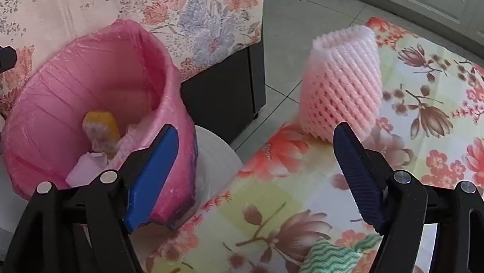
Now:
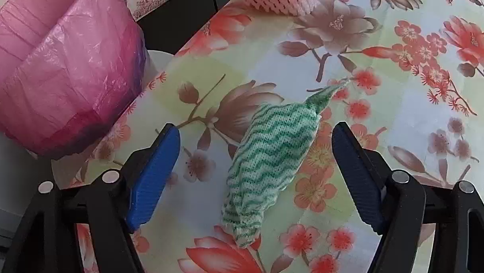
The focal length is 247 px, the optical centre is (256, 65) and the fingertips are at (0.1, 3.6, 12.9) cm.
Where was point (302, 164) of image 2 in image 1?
out of view
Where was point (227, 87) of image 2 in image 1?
[286, 214]
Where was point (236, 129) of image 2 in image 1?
[293, 249]
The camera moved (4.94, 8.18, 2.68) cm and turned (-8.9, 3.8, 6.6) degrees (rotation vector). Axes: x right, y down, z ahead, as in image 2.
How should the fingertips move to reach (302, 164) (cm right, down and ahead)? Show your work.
Match in image 1: out of view, so can't triangulate
Depth ≈ 14.5 cm
Right of the camera ≈ 2.9 cm
Down from the camera ≈ 6.2 cm
From the fingertips = (right, down, depth) − fingertips = (2.9, 6.2, 14.5) − (0.1, 3.6, 12.9) = (2.8, 2.6, 1.6) cm
Would closing now pinch that exact spot? no
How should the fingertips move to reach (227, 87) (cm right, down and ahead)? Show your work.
Match in image 1: (286, 214)
Lens distortion: too large to triangulate
Depth ≈ 18.4 cm
Right of the camera = (x − centre x) × depth / focal length = (227 − 256) × 18.4 / 247 = -2.2 cm
Down from the camera = (y − centre y) × depth / focal length = (87 − 65) × 18.4 / 247 = 1.6 cm
From the fingertips = (right, down, depth) − fingertips = (-2.2, 1.6, 18.4) − (0.1, 3.6, 12.9) = (-2.3, -2.0, 5.5) cm
Would closing now pinch that exact spot? no
